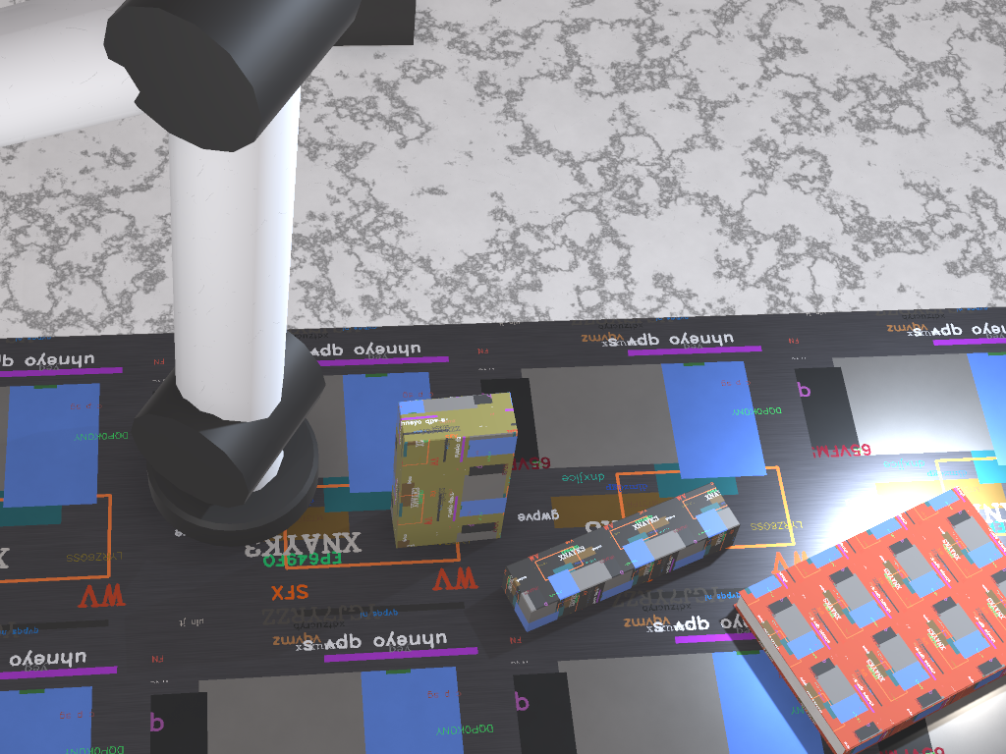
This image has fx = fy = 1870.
Along the camera's viewing axis, the box located at (x=619, y=556) is 1.55 m out.
The segment joining the surface at (x=305, y=96) and the box located at (x=619, y=556) has a length of 1.40 m.
The distance from the camera to the surface at (x=137, y=127) is 2.71 m.
